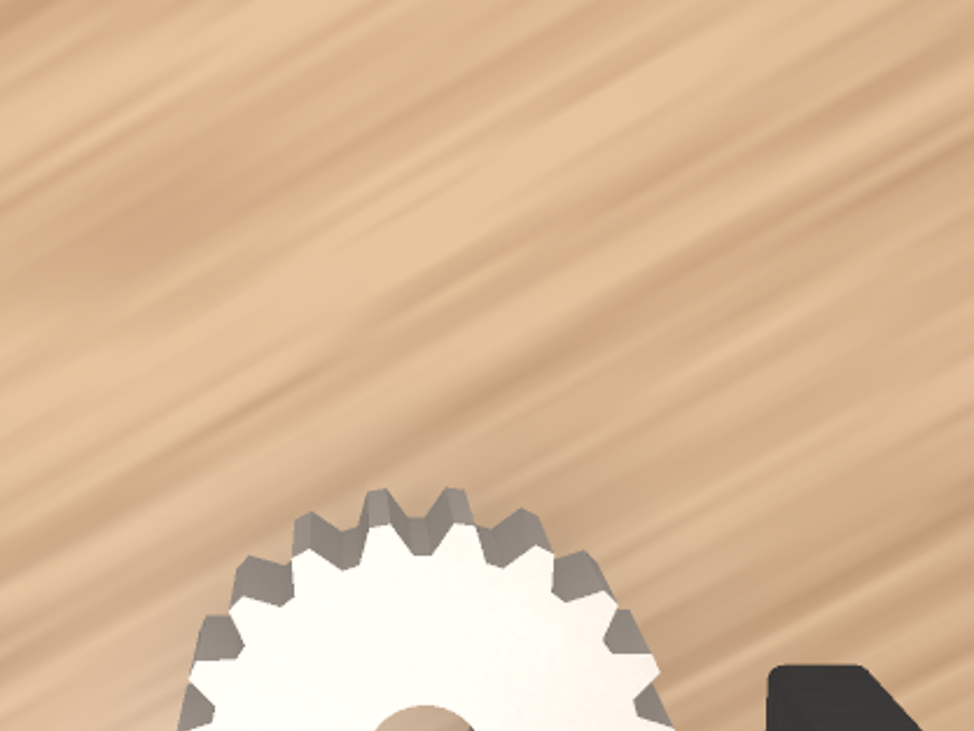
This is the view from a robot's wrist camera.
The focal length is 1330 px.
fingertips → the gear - 1.2 centimetres
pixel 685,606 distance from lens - 15.2 centimetres
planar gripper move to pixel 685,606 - right by 4.0 centimetres, up by 0.5 centimetres
